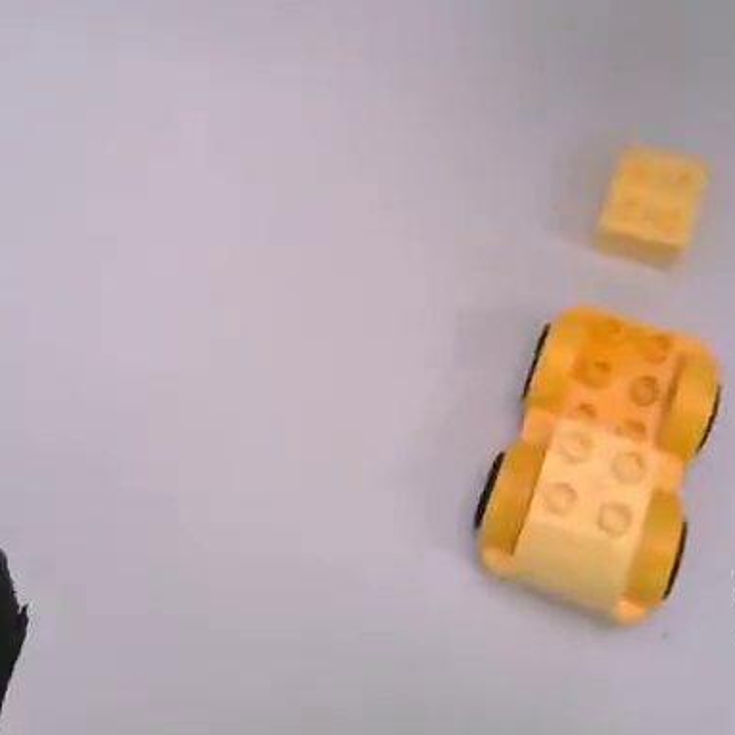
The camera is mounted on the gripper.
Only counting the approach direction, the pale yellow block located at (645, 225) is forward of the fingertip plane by 0.188 metres.
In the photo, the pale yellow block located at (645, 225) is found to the right of the gripper.
